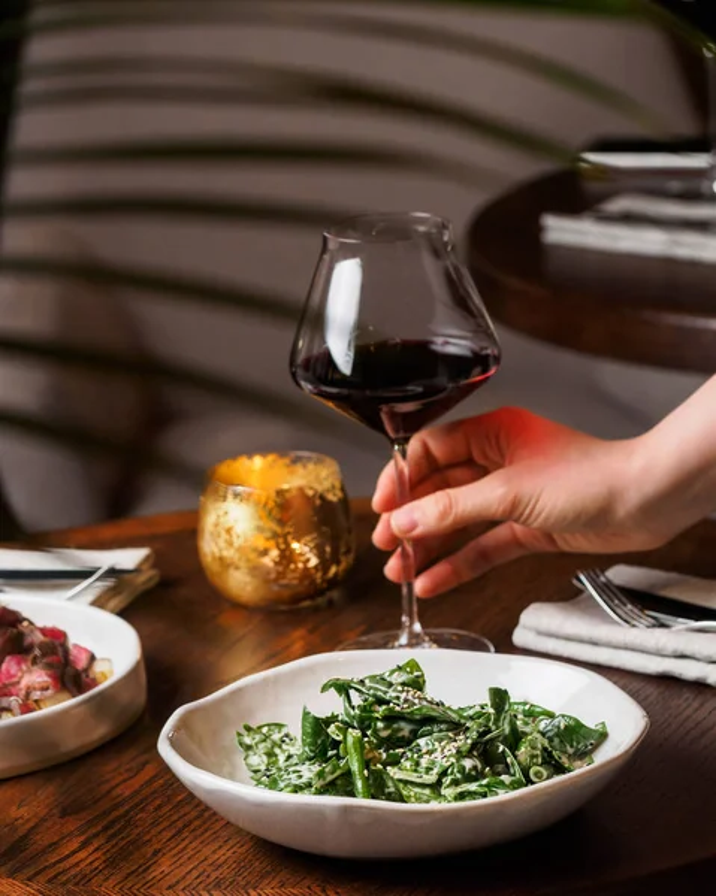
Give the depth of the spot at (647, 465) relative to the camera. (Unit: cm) 115.6 cm.
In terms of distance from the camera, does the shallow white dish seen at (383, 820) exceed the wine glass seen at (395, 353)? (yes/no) No.
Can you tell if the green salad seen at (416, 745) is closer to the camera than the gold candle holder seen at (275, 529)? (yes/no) Yes.
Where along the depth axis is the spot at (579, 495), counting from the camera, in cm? 115.4 cm.
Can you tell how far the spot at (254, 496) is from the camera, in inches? 48.1 in.
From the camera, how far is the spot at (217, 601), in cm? 125.5 cm.
